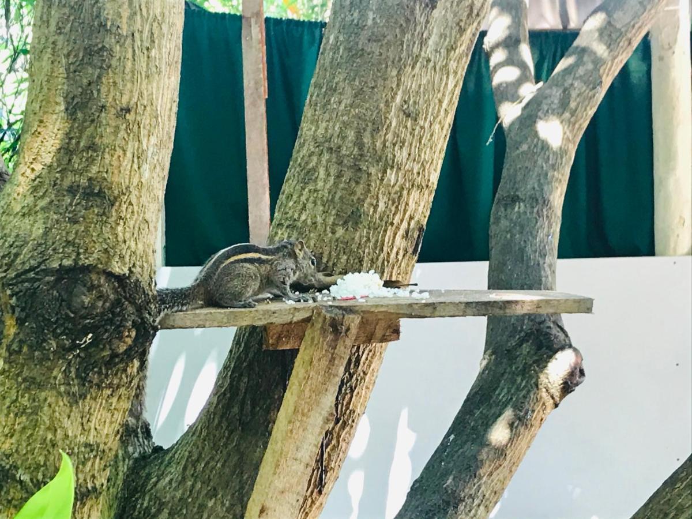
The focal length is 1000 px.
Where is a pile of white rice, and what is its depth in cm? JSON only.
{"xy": [366, 288], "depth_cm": 121.1}
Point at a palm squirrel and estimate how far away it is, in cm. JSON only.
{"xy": [243, 278], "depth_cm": 122.9}
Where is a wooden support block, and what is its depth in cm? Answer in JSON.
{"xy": [361, 337], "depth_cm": 117.6}
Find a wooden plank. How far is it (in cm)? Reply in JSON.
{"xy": [392, 307], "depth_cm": 109.3}
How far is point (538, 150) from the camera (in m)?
1.693
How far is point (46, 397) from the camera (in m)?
1.046
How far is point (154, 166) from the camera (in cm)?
112.3
